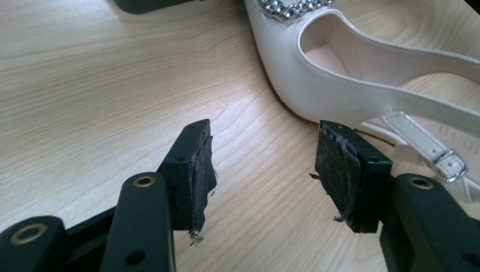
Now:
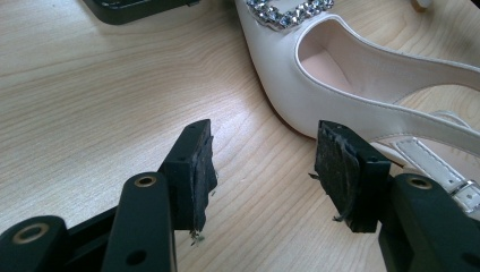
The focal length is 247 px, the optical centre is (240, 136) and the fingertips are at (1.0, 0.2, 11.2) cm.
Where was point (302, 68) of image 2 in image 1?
[304, 55]
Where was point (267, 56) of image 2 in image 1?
[272, 45]
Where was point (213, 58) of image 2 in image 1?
[222, 47]
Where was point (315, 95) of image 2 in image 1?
[315, 80]
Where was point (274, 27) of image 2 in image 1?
[279, 19]
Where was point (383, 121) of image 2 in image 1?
[375, 101]
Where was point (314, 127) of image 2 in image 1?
[314, 113]
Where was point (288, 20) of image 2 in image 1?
[291, 12]
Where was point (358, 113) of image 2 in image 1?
[353, 95]
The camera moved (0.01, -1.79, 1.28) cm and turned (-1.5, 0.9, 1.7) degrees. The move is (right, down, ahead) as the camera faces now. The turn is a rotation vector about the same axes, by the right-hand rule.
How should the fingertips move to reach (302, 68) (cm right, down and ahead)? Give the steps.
Same point in image 1: (304, 55)
Lens distortion: small
With the camera's turn undone = (304, 55) rotated by (1.5, -0.9, -1.7) degrees = (298, 46)
Shift in y = 46 - 68 = -22 px
Pixels from centre = 46 - 136 = -90 px
Depth = (focal length · move down - pixels from centre · move ahead) / shift = (247 · (-1.79) - (-90) · 1.28) / (-22) = (-442.13 - (-115.2)) / (-22) = -326.93 / (-22) = 14.9 cm
Right of the camera = (x - centre x) · depth / focal length = (302 - 240) · 14.9 / 247 = 3.7 cm
Down from the camera = (y - centre y) · depth / focal length = (68 - 136) · 14.9 / 247 = -4.1 cm
Offset = (right, down, depth) - fingertips = (3.7, -4.1, 14.9) - (1.0, 0.2, 11.2) = (2.7, -4.3, 3.7) cm
Between the fingers? no
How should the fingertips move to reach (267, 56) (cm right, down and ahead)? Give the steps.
Same point in image 1: (272, 45)
Lens distortion: small
With the camera's turn undone = (272, 45) rotated by (1.5, -0.9, -1.7) degrees = (266, 37)
Shift in y = 37 - 56 = -19 px
Pixels from centre = 37 - 136 = -99 px
Depth = (focal length · move down - pixels from centre · move ahead) / shift = (247 · (-1.79) - (-99) · 1.28) / (-19) = (-442.13 - (-126.72)) / (-19) = -315.41 / (-19) = 16.6 cm
Right of the camera = (x - centre x) · depth / focal length = (267 - 240) · 16.6 / 247 = 1.8 cm
Down from the camera = (y - centre y) · depth / focal length = (56 - 136) · 16.6 / 247 = -5.4 cm
Offset = (right, down, depth) - fingertips = (1.8, -5.4, 16.6) - (1.0, 0.2, 11.2) = (0.8, -5.6, 5.4) cm
Between the fingers? no
